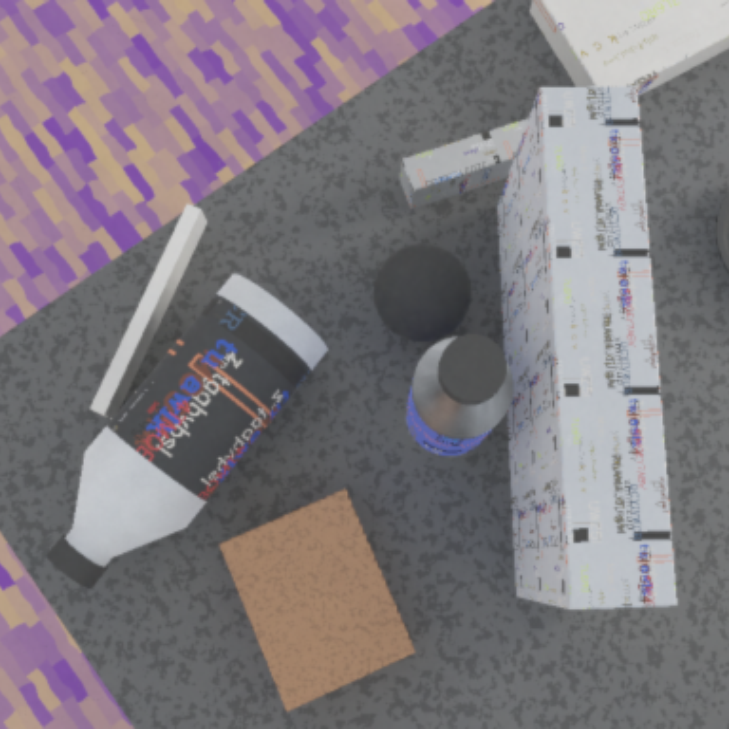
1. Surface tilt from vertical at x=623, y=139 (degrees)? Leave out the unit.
90
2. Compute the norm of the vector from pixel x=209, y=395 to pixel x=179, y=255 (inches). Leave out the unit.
4
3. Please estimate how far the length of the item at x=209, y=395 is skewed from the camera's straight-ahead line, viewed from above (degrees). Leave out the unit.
39
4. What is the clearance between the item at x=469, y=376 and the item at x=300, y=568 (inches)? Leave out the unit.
2
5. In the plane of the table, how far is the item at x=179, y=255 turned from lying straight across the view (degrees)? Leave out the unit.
67
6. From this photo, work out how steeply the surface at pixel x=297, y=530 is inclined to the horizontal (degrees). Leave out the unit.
0
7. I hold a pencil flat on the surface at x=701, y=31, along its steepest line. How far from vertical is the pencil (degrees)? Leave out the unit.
90
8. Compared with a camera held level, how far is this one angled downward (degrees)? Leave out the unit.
79
